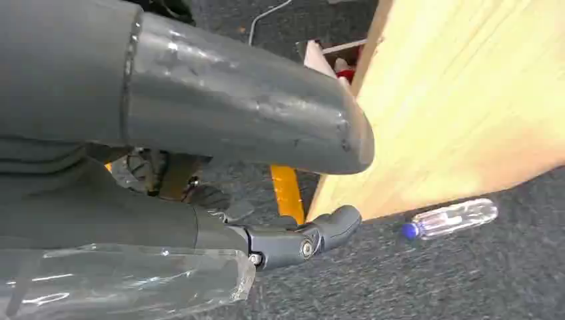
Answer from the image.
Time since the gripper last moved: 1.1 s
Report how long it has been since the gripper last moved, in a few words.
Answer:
1.1 s
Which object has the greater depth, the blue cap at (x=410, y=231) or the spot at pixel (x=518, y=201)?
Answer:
Looks like the spot at pixel (x=518, y=201).
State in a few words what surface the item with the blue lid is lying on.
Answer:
On the grey carpet
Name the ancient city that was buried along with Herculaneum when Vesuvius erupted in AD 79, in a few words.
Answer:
Pompeii
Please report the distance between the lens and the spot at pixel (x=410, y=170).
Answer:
About 44.5 cm from the camera.
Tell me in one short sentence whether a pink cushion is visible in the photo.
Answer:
No, there is no pink cushion in view.
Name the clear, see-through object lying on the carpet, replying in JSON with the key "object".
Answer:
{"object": "bottle"}
